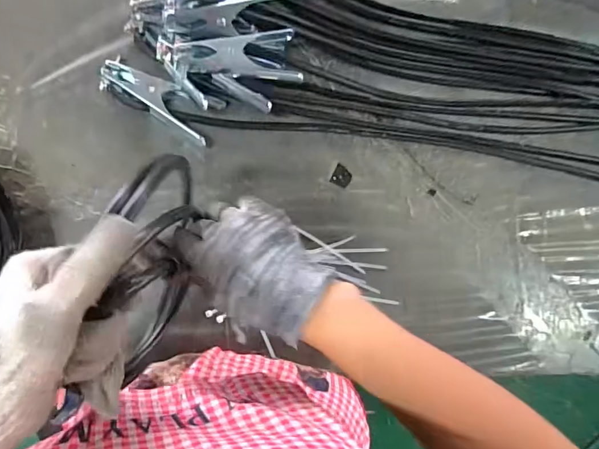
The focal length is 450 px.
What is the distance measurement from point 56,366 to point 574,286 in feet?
1.997

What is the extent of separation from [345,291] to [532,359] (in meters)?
0.365

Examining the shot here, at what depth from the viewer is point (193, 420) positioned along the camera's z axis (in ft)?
0.916

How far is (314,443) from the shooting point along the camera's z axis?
24.3 cm

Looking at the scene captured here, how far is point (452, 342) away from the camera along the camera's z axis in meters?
0.557

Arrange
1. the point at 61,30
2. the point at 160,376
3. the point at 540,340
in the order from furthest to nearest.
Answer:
the point at 540,340, the point at 61,30, the point at 160,376

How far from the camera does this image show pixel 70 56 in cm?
48.8

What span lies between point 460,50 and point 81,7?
457 mm

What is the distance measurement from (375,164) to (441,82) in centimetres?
14.1

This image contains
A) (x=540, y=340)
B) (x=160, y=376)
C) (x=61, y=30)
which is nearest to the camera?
(x=160, y=376)

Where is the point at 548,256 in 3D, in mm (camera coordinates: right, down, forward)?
(305, 42, 598)

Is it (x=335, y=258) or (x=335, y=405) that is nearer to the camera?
(x=335, y=405)

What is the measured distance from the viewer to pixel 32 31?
0.481 metres

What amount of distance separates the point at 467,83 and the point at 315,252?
0.960 ft

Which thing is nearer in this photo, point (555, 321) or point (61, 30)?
point (61, 30)

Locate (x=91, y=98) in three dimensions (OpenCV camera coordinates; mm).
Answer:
(-233, -140, 488)

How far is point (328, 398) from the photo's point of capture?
0.421 meters

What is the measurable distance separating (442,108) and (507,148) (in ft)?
0.325

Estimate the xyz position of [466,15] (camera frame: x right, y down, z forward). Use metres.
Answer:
(0.206, -0.263, 0.618)

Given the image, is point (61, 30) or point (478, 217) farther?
point (478, 217)

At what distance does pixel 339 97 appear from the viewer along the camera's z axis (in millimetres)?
563

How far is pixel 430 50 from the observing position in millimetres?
599

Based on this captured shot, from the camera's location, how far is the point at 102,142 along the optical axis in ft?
1.599
